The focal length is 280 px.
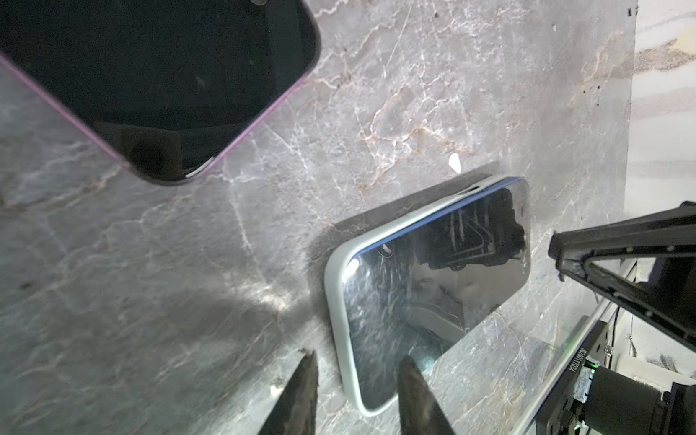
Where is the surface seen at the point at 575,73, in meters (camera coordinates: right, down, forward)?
(0.211, -0.125, 0.251)

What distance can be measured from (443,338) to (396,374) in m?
0.034

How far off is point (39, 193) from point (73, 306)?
2.7 cm

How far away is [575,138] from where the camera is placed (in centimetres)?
26.5

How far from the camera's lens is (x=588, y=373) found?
0.305 m

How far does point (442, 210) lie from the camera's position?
136 mm

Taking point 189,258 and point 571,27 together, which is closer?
point 189,258

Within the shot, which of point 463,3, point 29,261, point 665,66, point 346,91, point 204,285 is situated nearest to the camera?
point 29,261

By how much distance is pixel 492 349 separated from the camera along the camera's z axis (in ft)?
0.687

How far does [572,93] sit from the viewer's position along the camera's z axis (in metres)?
0.250

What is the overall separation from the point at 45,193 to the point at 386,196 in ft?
0.360

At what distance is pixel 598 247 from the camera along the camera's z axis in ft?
0.516

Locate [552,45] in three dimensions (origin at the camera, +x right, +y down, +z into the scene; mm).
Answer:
(163, -128, 216)

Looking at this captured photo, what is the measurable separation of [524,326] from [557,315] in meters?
0.080

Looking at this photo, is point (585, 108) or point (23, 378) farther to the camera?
point (585, 108)

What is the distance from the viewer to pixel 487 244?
15.9 centimetres

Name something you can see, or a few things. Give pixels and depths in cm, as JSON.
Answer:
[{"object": "pale phone case", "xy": [337, 306], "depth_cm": 10.9}, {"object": "purple-edged phone", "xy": [138, 68], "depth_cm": 7.0}]

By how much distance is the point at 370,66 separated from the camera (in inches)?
4.63
